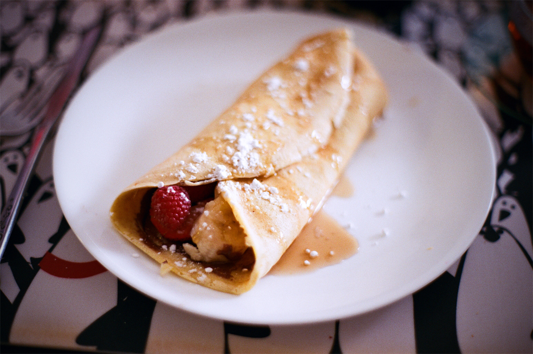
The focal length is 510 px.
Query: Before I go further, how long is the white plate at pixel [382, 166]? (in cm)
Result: 23.0 cm.
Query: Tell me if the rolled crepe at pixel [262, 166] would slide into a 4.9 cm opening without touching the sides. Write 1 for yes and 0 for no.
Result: 0
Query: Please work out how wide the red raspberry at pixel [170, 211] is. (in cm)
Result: 1.8 cm.
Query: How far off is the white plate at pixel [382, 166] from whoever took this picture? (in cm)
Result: 27.6 cm.
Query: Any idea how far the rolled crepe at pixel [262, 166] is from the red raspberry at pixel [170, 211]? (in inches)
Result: 1.8 in.
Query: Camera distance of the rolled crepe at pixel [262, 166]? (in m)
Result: 0.235 m.
